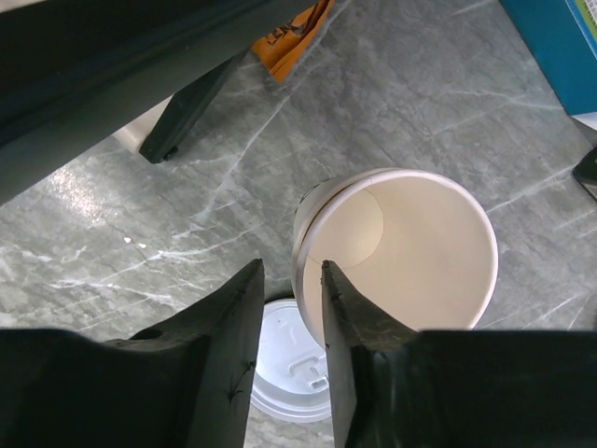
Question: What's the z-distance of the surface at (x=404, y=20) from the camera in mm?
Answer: By my estimate, the surface at (x=404, y=20) is 256 mm from the camera.

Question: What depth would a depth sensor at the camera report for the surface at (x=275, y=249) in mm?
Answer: The camera sees the surface at (x=275, y=249) at a depth of 273 mm.

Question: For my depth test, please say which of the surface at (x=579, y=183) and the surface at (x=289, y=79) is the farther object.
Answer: Out of the surface at (x=579, y=183) and the surface at (x=289, y=79), the one further from the camera is the surface at (x=579, y=183).

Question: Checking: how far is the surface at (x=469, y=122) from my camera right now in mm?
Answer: From where the picture was taken, the surface at (x=469, y=122) is about 277 mm away.

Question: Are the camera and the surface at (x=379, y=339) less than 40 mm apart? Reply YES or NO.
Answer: NO

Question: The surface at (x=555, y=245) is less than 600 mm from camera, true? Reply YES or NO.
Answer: YES

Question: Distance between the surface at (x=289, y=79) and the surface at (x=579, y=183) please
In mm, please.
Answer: The direct distance between the surface at (x=289, y=79) and the surface at (x=579, y=183) works out to 251 mm.

